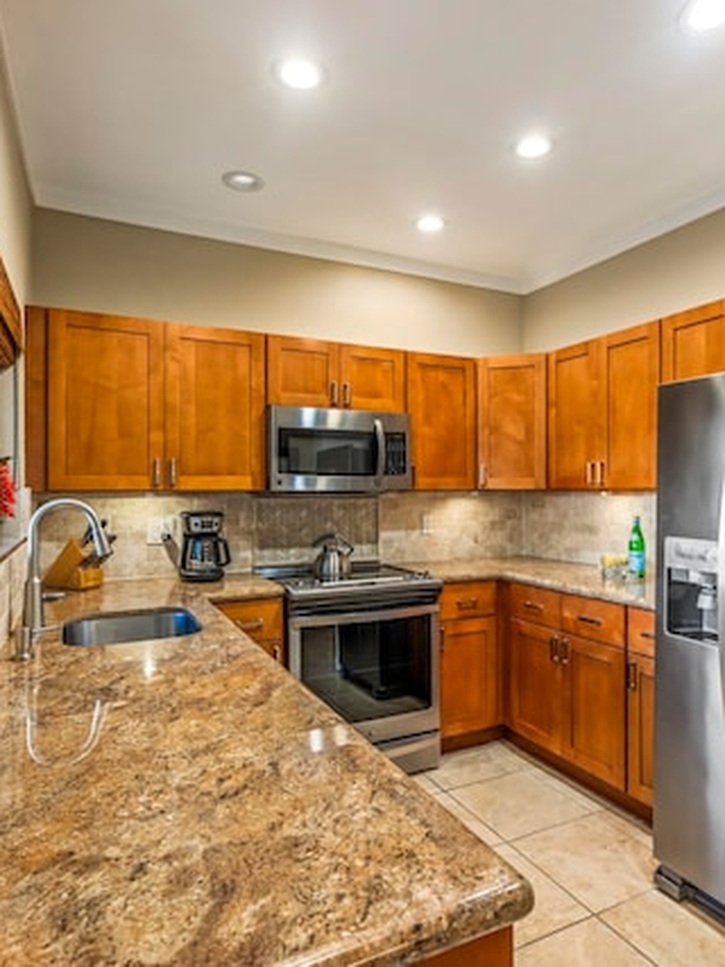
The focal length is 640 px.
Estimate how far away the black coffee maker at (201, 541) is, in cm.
307.2
